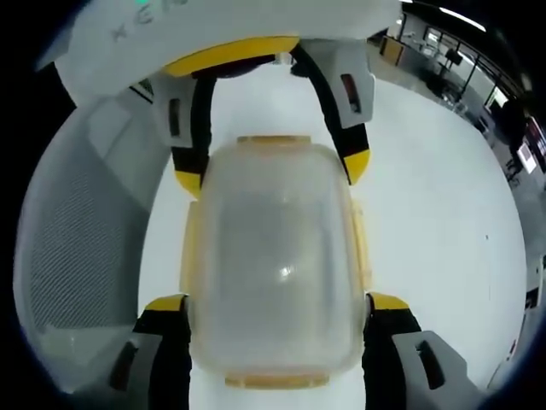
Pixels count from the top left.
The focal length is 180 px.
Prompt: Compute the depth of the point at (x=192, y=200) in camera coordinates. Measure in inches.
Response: 7.9

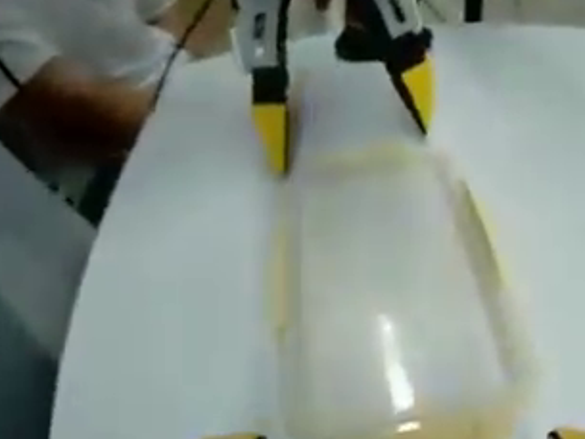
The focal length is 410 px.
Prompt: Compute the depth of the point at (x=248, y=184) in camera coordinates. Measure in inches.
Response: 10.9

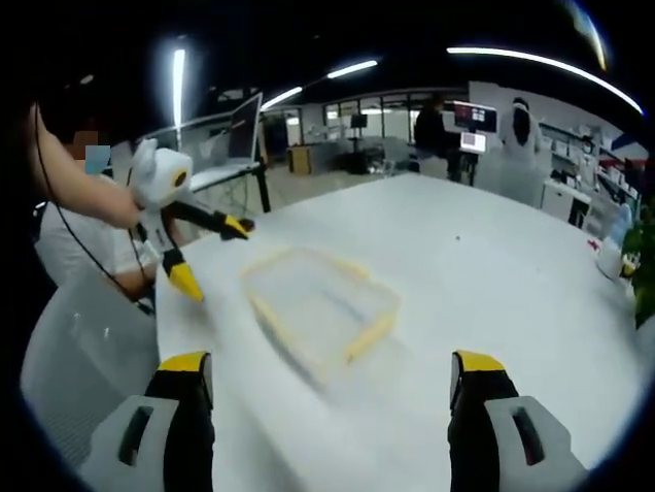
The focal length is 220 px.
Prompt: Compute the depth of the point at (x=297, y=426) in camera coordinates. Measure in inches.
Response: 6.0

